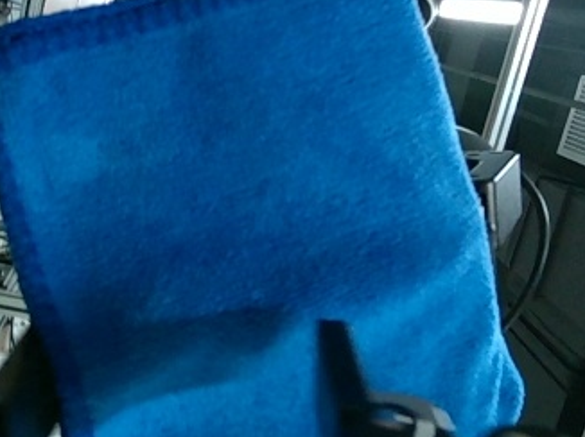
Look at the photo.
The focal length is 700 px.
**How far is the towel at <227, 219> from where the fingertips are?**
Roughly 41 millimeters

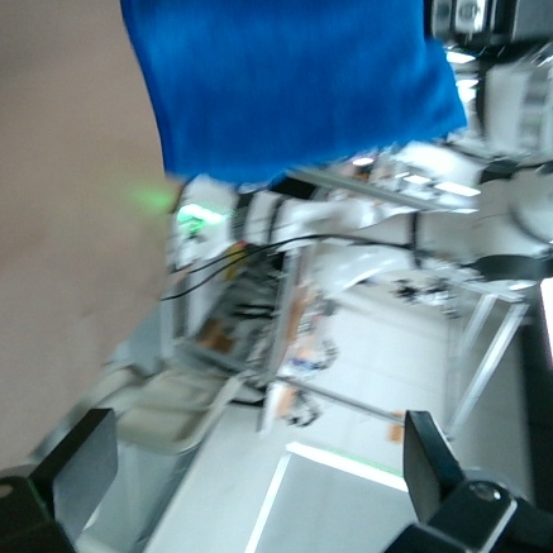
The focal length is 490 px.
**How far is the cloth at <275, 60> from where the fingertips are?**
Roughly 191 millimeters

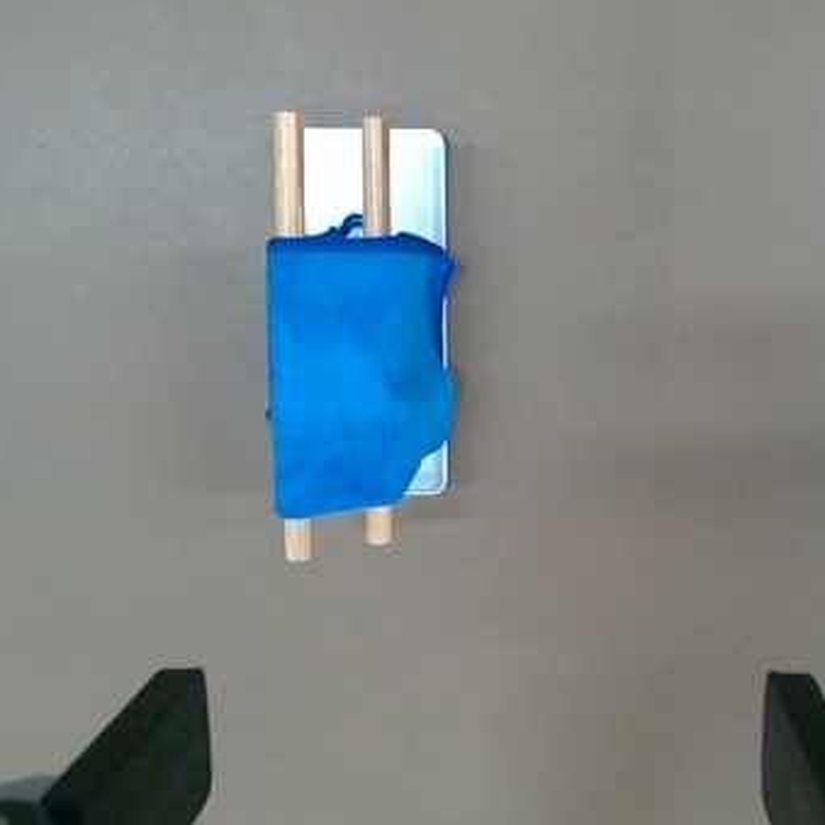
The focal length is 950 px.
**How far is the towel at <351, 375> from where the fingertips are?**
Roughly 365 millimeters

